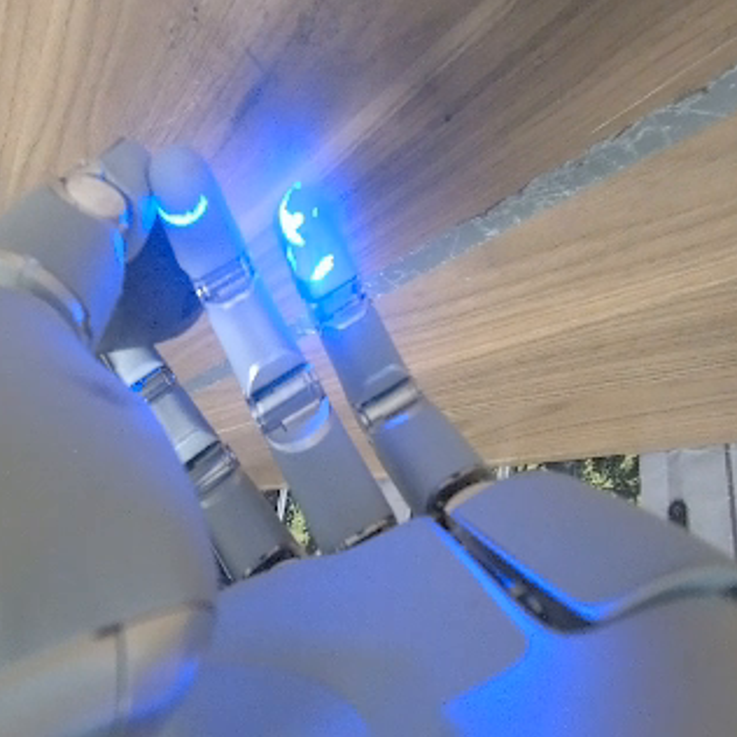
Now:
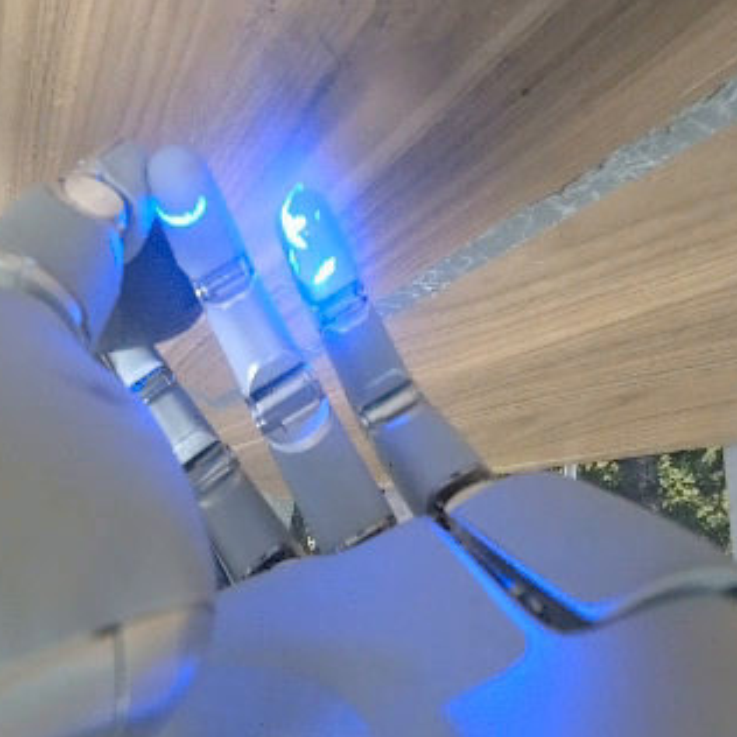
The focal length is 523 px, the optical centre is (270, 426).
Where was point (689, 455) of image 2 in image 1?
[609, 462]
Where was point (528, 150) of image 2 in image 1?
[452, 173]
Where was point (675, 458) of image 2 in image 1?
[597, 463]
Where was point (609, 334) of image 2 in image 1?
[535, 349]
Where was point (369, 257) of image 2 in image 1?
hidden
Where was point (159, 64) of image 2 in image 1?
[83, 62]
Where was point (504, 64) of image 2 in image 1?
[426, 89]
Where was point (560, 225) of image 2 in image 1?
[485, 245]
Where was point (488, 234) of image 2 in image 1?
[419, 250]
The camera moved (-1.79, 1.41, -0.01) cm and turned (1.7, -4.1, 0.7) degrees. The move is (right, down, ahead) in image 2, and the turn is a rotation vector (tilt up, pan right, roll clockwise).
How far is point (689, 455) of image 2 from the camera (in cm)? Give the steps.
In image 1: (609, 462)
Lens distortion: small
With the camera's turn undone = (609, 462) rotated by (-1.7, 4.1, -0.7) degrees = (666, 475)
Disparity in x = 666 - 689 = -23 px
Pixels from centre = 666 - 270 = 396 px
Depth = (focal length * move right - pixels from centre * move ahead) / disparity = (523 * (-1.79) - 396 * (-0.01)) / (-23) = (-936.17 - (-3.96)) / (-23) = -932.21 / (-23) = 40.5 cm
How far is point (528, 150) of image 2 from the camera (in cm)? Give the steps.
In image 1: (452, 173)
Lens distortion: small, but non-square pixels can throw off triangulation
Depth ≈ 24.1 cm
